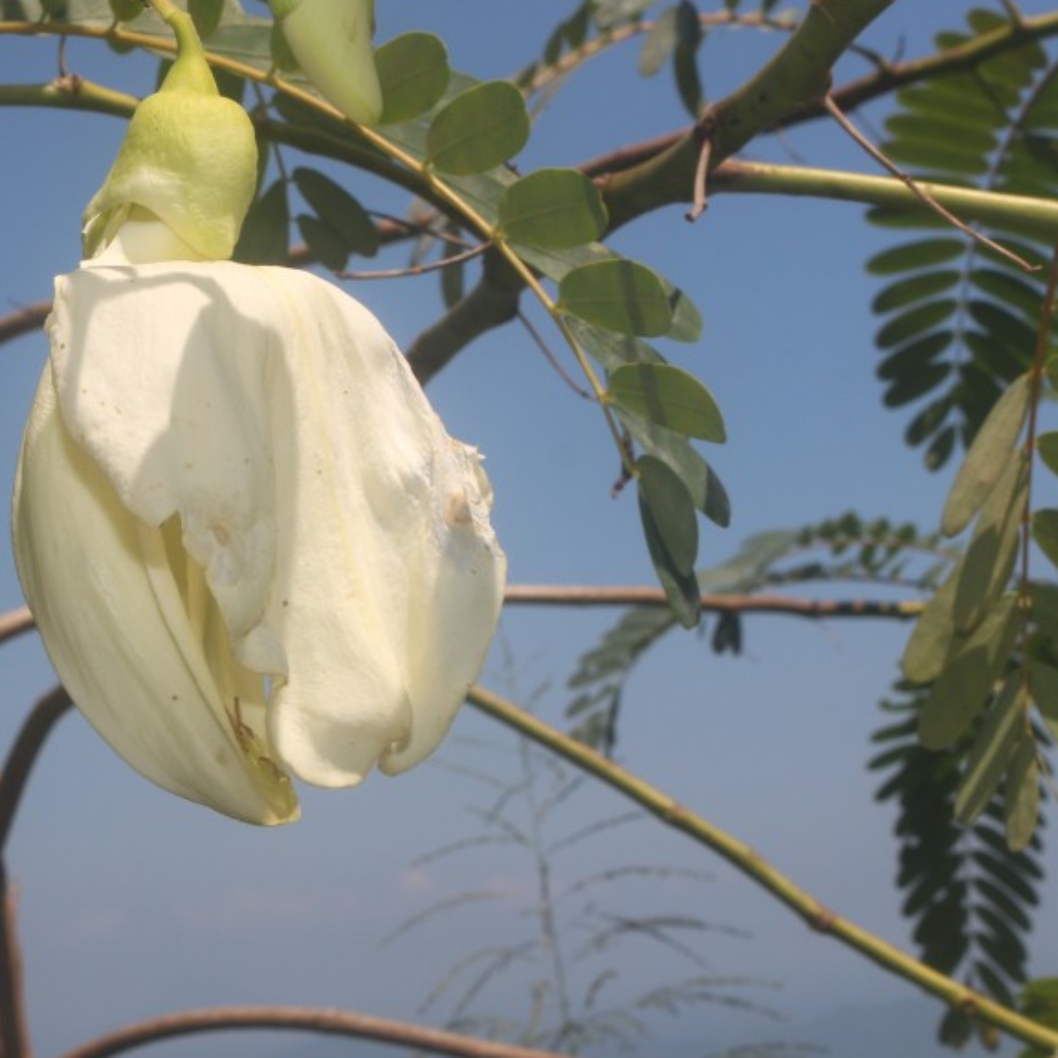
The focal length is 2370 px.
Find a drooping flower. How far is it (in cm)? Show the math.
Location: (244, 501)
Edges: (145, 99), (330, 785)
Apparent span = √((330 - 145)² + (785 - 99)²) = 711 px
Actual span ≈ 8.0 cm
Distance from the camera = focal length × actual span / apparent span = 2370 × 8.0 / 711 = 26.7 cm
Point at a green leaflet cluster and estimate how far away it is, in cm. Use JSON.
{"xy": [1044, 622], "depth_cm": 41.9}
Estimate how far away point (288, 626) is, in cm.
26.2
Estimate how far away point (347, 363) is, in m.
0.27
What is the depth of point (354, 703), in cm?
26.0
